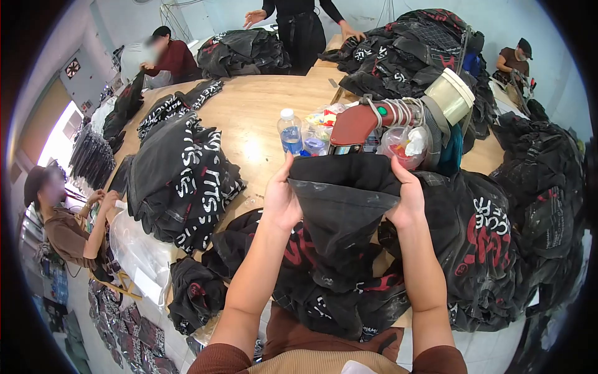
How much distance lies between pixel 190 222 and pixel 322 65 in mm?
1102

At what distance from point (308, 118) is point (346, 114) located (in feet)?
1.06

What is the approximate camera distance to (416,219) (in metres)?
0.27

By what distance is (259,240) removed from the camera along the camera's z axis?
30.5cm

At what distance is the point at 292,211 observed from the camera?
0.996 feet

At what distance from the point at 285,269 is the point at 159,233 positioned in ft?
1.22

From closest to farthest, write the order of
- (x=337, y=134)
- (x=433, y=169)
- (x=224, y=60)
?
(x=337, y=134), (x=433, y=169), (x=224, y=60)

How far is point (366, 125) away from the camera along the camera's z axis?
0.28 m

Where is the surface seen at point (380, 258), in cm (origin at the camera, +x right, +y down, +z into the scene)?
(20.2, 19.5, 46.4)

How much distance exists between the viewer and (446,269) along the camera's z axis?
12.62 inches

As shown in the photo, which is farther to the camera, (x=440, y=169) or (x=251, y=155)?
(x=251, y=155)

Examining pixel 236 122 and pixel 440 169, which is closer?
pixel 440 169

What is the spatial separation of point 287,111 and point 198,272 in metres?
0.45

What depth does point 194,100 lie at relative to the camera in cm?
93.6

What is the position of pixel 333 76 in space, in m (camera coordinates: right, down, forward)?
(0.149, -0.585, 0.896)

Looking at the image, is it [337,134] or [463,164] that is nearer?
[337,134]

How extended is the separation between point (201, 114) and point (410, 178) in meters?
1.00

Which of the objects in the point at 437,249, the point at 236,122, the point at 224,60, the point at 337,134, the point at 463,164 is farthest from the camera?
the point at 224,60

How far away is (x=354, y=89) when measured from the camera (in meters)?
0.74

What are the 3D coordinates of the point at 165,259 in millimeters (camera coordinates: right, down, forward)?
(-451, 236, 464)

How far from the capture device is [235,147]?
0.70 metres

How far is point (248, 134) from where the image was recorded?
729 mm

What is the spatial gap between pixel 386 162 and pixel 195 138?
1.617 feet
